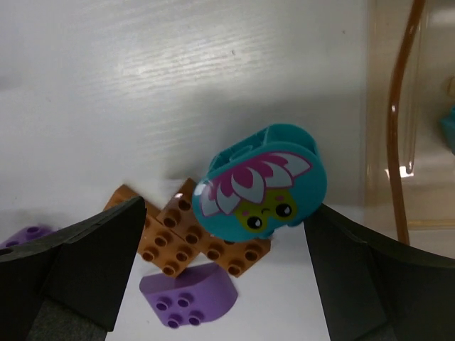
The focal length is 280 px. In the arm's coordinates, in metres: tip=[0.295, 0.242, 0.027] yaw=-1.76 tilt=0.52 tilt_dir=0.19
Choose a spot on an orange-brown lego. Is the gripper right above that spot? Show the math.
Orange-brown lego: pixel (236, 257)
Going straight down, the gripper lands at: (222, 204)
Offset right in the image ≈ 0.006 m
Offset up in the image ≈ -0.038 m
Image right, in the arm's axes = (cos(yaw), sin(yaw)) = (cos(-1.76), sin(-1.76)) = (-0.188, -0.982)
Image up, in the arm's axes = (-sin(yaw), cos(yaw)) = (0.982, -0.188)
Move = offset right × image right + offset up × image up = 0.006 × (-0.188, -0.982) + (-0.038) × (0.982, -0.188) = (-0.038, 0.001) m
Target = tip + move = (0.295, 0.242) + (-0.038, 0.001) = (0.257, 0.243) m
Distance to move = √((-0.038)² + 0.001²) = 0.038 m
Lined up (within 0.02 m)? 0.038 ≥ 0.02, so no
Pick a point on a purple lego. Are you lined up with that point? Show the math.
Purple lego: pixel (196, 298)
Going straight down, the gripper lands at: (222, 204)
Offset right in the image ≈ -0.017 m
Offset up in the image ≈ -0.066 m
Image right, in the arm's axes = (cos(yaw), sin(yaw)) = (cos(-1.76), sin(-1.76)) = (-0.188, -0.982)
Image up, in the arm's axes = (-sin(yaw), cos(yaw)) = (0.982, -0.188)
Move = offset right × image right + offset up × image up = -0.017 × (-0.188, -0.982) + (-0.066) × (0.982, -0.188) = (-0.062, 0.029) m
Target = tip + move = (0.295, 0.242) + (-0.062, 0.029) = (0.233, 0.271) m
Distance to move = √((-0.062)² + 0.029²) = 0.068 m
Lined up (within 0.02 m)? 0.068 ≥ 0.02, so no
